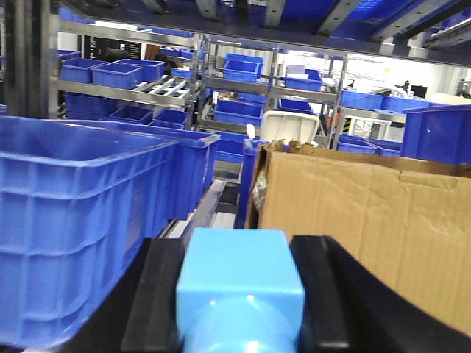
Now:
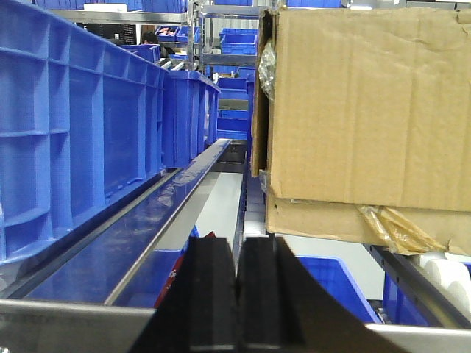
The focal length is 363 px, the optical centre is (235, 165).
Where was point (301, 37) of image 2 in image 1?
[286, 173]
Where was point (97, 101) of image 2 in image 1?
[126, 198]
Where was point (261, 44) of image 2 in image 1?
[257, 168]
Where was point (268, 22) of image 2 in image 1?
[263, 155]
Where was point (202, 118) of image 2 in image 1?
[202, 173]
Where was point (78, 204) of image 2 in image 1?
[104, 280]
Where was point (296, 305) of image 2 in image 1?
on the gripper
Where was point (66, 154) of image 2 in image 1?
[103, 249]
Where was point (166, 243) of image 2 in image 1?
hidden
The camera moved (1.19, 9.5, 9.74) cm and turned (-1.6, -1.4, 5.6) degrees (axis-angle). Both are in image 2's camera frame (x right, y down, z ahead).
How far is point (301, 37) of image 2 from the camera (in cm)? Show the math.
In image 1: (286, 173)
Lens distortion: small
Corrected for the turn = (286, 173) rotated by (1.6, 1.4, -5.6) degrees = (295, 157)
Disparity in y = 157 − 37 = 120 px
Pixels from centre = 157 − 165 = -8 px
Depth = (focal length × move down − pixels from centre × move ahead) / disparity = (363 × 9.5 − (-8) × 9.74) / 120 = (3448.5 − (-77.92)) / 120 = 3526.42 / 120 = 29.4 cm
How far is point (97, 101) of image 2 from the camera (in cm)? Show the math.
In image 1: (126, 198)
Lens distortion: small
Corrected for the turn = (126, 198) rotated by (1.6, 1.4, -5.6) degrees = (139, 198)
Disparity in y = 198 − 101 = 97 px
Pixels from centre = 198 − 165 = 33 px
Depth = (focal length × move down − pixels from centre × move ahead) / disparity = (363 × 9.5 − 33 × 9.74) / 97 = (3448.5 − 321.42) / 97 = 3127.08 / 97 = 32.2 cm
